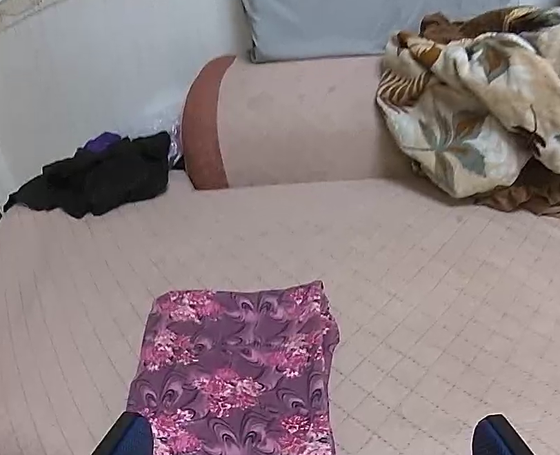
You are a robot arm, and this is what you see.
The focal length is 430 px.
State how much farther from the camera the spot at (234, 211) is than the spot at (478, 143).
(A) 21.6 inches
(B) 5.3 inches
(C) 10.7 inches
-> B
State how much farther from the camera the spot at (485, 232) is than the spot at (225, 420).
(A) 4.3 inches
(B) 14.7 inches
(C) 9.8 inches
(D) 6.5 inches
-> C
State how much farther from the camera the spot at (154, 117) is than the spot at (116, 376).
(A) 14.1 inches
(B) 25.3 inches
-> B
